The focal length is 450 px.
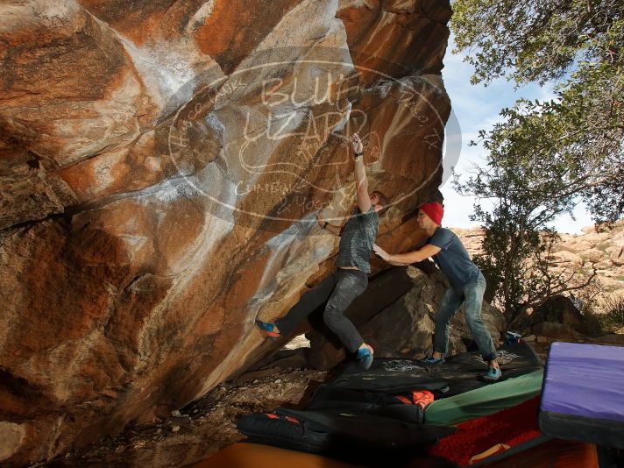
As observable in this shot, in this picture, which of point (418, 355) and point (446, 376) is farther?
point (418, 355)

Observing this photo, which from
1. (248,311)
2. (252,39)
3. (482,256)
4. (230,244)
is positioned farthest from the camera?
(482,256)

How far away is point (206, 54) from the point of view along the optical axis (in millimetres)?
3343

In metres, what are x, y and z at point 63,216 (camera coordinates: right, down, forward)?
(-1.92, -0.14, 3.44)

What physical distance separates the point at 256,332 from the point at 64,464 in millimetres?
2326

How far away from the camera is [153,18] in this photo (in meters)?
3.08

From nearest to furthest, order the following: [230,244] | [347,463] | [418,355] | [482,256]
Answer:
[347,463], [230,244], [418,355], [482,256]

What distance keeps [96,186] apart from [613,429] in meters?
3.41

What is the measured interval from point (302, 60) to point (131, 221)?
1.97 m

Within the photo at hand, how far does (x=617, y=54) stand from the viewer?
5.16 m

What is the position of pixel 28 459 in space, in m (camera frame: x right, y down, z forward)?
(-2.43, 1.94, 3.82)

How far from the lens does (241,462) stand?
2647 mm

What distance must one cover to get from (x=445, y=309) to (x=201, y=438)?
309 centimetres

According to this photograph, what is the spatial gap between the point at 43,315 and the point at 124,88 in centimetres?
188

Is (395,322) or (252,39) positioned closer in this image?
(252,39)

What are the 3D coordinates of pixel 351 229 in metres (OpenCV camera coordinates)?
(0.45, -0.06, 5.18)

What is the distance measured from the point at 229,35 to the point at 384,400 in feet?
11.0

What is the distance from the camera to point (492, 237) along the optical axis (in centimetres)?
942

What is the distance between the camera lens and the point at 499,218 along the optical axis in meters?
9.26

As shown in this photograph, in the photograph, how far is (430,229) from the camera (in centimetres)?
550

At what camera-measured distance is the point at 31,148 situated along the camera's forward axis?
3055 millimetres

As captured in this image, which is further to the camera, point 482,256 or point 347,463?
point 482,256

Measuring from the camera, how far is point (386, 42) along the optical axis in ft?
14.5
